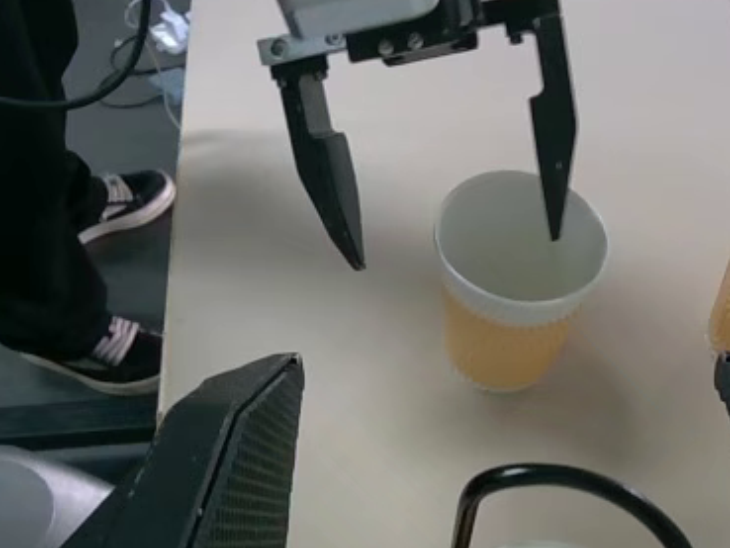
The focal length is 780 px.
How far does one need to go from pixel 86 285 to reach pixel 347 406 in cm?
90.3

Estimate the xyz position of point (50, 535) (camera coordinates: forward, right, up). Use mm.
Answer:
(454, -178, -149)

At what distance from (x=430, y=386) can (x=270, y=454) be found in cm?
28.8

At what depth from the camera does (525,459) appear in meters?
0.345

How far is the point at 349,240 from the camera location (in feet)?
0.964

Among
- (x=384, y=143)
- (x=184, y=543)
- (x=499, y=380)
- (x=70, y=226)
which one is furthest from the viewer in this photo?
(x=70, y=226)

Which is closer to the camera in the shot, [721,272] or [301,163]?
[301,163]

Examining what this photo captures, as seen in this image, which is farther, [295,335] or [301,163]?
[295,335]

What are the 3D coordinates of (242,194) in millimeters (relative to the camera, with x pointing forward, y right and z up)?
(451, -69, 45)

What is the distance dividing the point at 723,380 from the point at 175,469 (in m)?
0.074

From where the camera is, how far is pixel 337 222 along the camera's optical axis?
0.289 m

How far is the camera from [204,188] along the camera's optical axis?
1.492 ft

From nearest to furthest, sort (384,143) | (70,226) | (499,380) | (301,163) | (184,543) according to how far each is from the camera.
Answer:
1. (184,543)
2. (301,163)
3. (499,380)
4. (384,143)
5. (70,226)

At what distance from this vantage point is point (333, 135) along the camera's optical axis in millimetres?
281

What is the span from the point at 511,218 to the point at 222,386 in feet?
0.873

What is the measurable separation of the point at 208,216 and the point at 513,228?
182mm

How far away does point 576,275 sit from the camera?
12.82 inches

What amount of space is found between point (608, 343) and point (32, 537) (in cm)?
33.3

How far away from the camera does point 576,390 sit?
0.366 metres

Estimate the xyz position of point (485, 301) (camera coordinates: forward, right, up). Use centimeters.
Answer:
(30.3, 4.7, -1.1)

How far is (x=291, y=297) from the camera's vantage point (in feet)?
1.328

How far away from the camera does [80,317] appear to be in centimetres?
117.4
